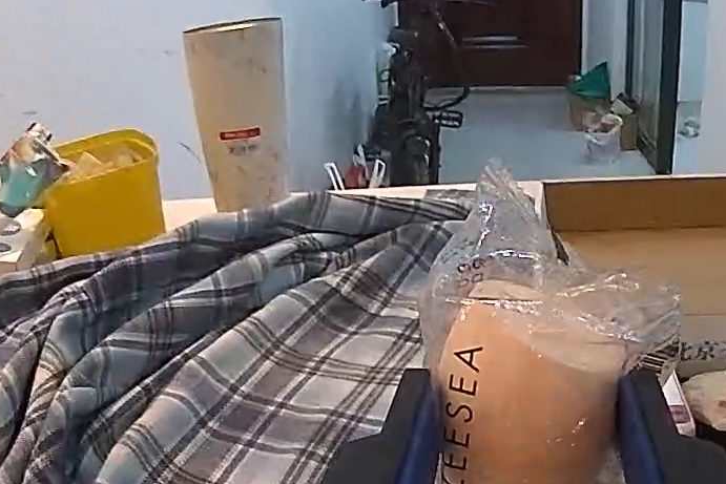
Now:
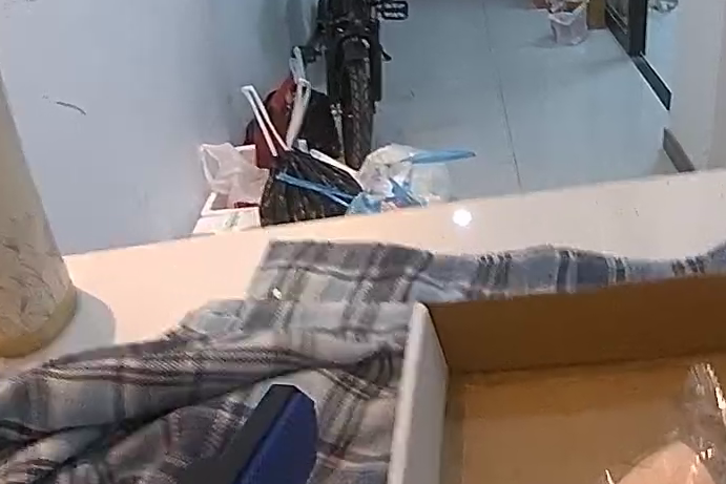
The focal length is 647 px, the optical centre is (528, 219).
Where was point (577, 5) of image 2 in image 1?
[611, 127]
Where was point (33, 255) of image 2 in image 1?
[282, 165]
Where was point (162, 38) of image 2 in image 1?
hidden
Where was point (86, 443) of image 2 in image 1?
[337, 242]
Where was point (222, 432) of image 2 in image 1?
[429, 235]
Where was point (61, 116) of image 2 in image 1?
[180, 154]
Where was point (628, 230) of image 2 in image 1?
hidden
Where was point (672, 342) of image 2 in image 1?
[672, 220]
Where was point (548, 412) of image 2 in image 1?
[605, 245]
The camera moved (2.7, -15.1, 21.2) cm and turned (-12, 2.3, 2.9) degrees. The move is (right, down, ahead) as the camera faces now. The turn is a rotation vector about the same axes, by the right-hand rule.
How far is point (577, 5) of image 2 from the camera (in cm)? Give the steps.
Match in image 1: (611, 127)
Lens distortion: too large to triangulate
Depth ≈ 265.7 cm
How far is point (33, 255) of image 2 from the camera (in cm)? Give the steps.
Match in image 1: (282, 165)
Lens distortion: too large to triangulate
Depth ≈ 25.3 cm
